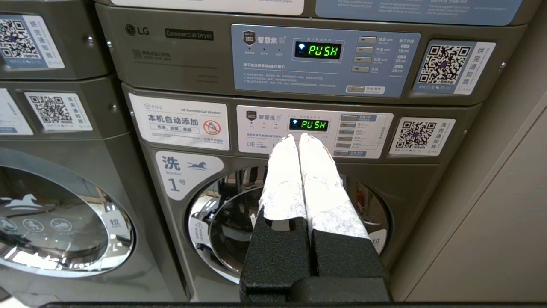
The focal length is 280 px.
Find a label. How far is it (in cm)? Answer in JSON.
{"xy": [422, 135], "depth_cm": 52.8}
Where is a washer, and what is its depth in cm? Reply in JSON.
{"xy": [86, 246], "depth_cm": 84.6}
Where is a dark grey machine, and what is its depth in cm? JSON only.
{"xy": [378, 86], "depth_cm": 45.8}
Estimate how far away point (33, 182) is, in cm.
68.3
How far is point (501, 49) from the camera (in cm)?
42.9
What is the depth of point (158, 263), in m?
0.916
